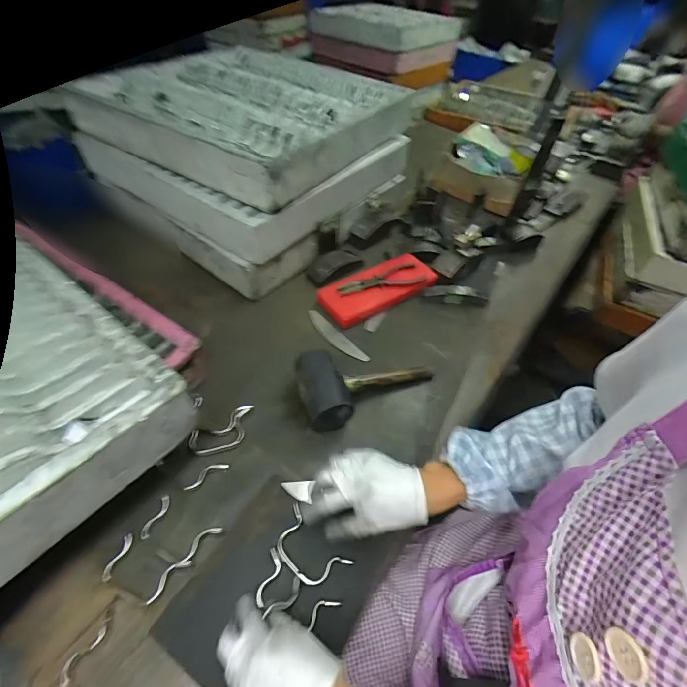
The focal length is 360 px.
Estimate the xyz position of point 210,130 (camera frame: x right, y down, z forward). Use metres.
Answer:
(-0.245, -0.392, 0.666)

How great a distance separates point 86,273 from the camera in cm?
60.1

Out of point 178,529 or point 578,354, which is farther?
point 578,354

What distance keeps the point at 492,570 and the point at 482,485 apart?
0.317 feet

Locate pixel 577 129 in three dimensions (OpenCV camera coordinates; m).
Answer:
(1.027, -0.938, 1.589)

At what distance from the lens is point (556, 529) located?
0.244 metres

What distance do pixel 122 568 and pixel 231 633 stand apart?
16.2 centimetres

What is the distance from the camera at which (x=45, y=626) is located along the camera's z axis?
15.23 inches

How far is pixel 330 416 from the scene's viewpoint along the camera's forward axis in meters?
0.520

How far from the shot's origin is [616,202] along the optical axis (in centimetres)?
137.3

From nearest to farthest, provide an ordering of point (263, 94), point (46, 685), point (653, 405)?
point (653, 405) < point (46, 685) < point (263, 94)

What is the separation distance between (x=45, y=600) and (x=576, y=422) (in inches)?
24.42

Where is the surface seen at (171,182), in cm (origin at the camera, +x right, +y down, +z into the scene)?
(-31.6, -29.7, 66.6)

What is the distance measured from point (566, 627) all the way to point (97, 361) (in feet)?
1.656

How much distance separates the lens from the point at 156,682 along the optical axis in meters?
0.365

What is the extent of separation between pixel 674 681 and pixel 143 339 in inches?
24.21

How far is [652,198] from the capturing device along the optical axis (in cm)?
118.8

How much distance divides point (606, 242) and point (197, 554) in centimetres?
162.9

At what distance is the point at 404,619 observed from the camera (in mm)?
454

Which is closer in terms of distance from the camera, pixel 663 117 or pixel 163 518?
pixel 163 518

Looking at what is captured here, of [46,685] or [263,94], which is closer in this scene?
[46,685]

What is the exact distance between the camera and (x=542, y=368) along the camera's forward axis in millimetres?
1701

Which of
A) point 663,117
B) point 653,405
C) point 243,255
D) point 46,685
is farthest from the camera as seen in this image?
point 663,117
